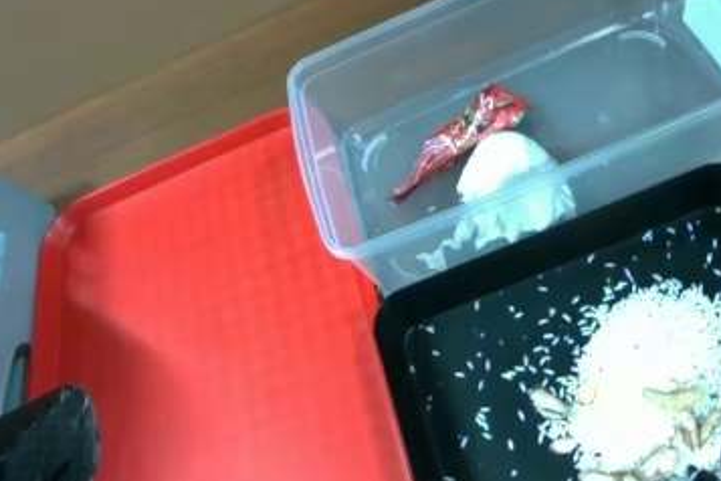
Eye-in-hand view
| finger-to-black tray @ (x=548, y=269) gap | 0.38 metres. |
